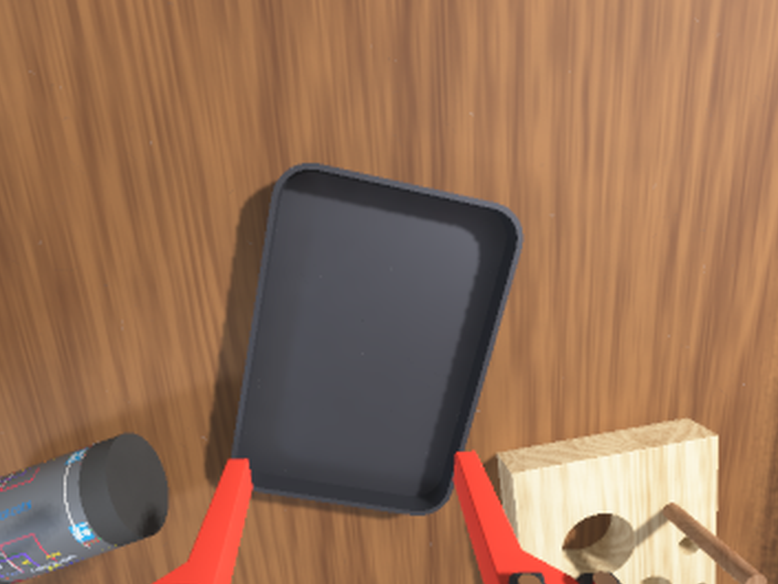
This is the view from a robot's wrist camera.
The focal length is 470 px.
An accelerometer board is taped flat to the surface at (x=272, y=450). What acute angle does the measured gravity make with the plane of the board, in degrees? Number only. 90
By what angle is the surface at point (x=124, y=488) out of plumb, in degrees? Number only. 0
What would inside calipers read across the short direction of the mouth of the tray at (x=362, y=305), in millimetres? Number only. 127
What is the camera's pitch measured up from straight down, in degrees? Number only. 11
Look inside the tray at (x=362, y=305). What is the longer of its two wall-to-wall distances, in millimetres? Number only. 181
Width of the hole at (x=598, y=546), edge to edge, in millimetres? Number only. 46
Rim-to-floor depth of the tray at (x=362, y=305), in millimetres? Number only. 16
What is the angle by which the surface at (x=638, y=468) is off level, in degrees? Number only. 0
